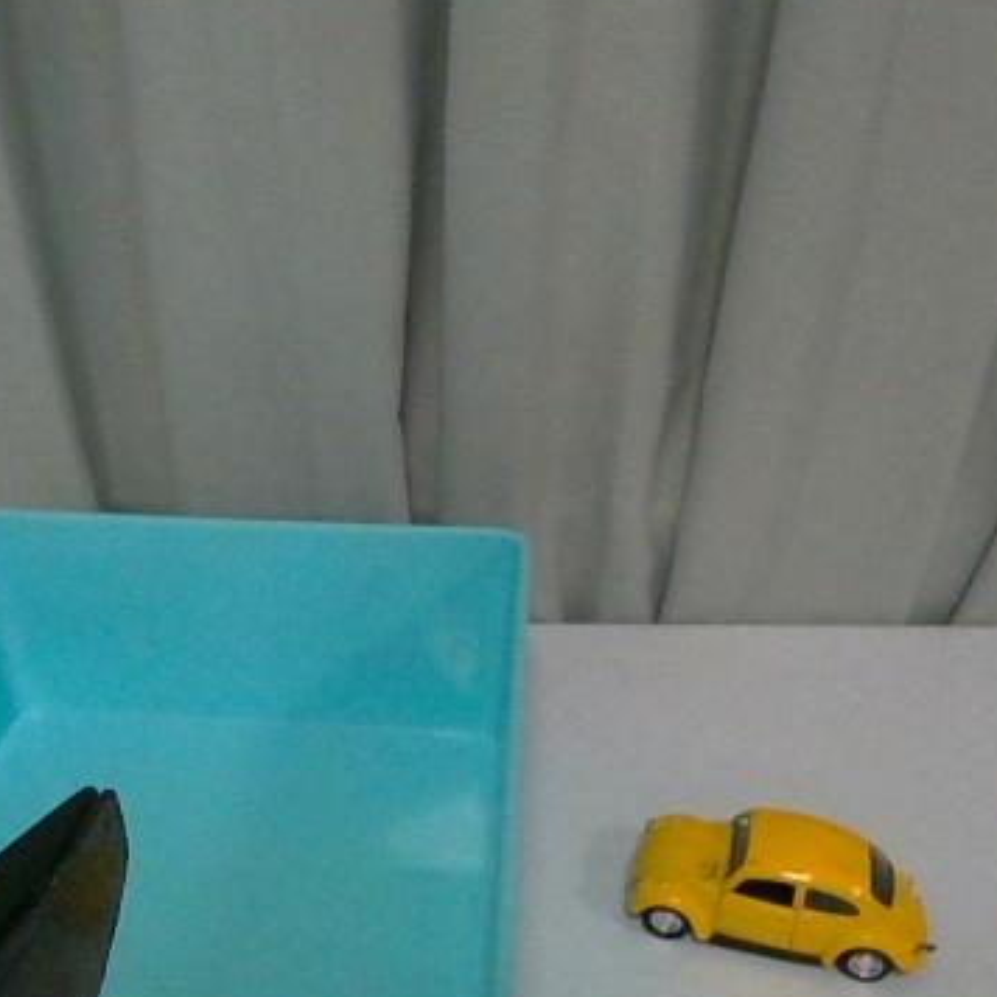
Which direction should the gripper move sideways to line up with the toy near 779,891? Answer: Right
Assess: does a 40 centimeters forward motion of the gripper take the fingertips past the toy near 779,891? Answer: Yes
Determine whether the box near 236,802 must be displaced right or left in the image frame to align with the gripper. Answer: Right
